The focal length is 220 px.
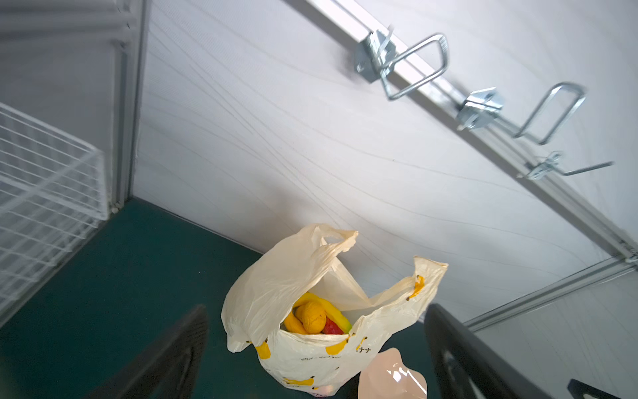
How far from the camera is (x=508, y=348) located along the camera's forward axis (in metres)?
0.686

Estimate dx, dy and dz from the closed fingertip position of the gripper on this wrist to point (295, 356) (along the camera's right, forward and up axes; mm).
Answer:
(-29, 218, -160)

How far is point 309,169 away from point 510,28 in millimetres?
355

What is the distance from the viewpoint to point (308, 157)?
45.0 centimetres

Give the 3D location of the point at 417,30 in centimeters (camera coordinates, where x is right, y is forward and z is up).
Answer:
(13.5, 29.8, 20.5)

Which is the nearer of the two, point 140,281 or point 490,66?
point 490,66

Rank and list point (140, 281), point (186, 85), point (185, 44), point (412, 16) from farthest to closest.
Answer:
point (140, 281), point (186, 85), point (185, 44), point (412, 16)

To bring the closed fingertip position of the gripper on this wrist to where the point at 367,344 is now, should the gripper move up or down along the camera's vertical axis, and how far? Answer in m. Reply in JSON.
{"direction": "down", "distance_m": 0.163}

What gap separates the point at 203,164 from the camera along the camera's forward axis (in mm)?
470

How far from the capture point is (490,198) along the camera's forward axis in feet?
1.580

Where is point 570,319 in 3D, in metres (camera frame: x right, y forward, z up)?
(0.664, 0.584, -0.304)

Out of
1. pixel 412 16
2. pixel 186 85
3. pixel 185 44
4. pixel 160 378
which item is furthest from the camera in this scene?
pixel 186 85

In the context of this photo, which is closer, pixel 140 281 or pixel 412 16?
pixel 412 16

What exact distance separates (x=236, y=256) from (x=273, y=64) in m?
0.458

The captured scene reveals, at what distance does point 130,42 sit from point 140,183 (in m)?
0.286

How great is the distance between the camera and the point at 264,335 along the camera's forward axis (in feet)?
0.961

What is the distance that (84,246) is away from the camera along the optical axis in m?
0.446

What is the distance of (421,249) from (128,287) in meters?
0.664

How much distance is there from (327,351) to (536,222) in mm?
544

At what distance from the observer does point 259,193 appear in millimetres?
511

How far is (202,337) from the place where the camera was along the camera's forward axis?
0.093 m

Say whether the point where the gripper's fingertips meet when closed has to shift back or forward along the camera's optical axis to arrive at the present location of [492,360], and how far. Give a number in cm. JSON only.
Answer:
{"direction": "back", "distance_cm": 2.8}

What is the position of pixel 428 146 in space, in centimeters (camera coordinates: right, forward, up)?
(21.2, 42.4, 8.5)

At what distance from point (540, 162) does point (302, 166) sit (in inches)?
15.94

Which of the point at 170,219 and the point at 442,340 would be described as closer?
the point at 442,340

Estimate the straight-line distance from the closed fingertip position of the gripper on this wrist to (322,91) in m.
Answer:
0.347

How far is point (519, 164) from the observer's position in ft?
1.240
